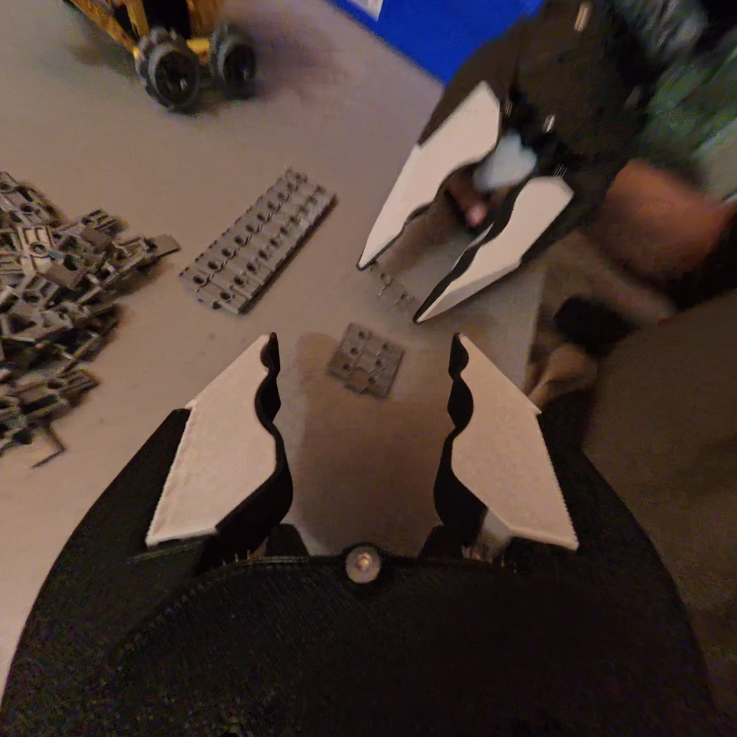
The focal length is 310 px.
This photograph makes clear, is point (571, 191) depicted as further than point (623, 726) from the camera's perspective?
Yes

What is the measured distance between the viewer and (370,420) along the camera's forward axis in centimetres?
17.7

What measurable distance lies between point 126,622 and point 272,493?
29mm

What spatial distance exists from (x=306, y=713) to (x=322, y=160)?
29.1cm

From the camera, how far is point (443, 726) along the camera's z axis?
0.037 m

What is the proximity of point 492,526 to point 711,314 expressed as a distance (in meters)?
0.271

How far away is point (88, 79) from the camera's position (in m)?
0.203

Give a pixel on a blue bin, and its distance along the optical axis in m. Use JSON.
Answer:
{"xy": [418, 32], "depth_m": 0.316}

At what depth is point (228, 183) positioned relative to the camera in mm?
207

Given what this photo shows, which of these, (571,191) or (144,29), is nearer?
(571,191)

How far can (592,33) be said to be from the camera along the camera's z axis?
142mm

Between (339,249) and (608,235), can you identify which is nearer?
(339,249)

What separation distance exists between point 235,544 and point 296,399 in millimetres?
108

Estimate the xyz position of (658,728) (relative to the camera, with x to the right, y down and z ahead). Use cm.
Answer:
(3.5, 4.3, 3.7)

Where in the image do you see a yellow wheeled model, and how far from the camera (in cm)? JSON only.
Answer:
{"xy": [175, 71], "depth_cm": 19.6}

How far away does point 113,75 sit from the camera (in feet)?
0.690

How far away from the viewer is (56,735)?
0.037 meters

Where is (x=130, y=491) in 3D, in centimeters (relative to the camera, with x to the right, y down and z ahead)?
(-5.2, 2.7, 6.7)

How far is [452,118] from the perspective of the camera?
5.95 inches

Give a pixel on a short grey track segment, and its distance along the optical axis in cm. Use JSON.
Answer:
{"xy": [365, 361], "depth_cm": 18.5}

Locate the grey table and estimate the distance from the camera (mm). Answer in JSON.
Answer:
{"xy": [119, 151], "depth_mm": 191}
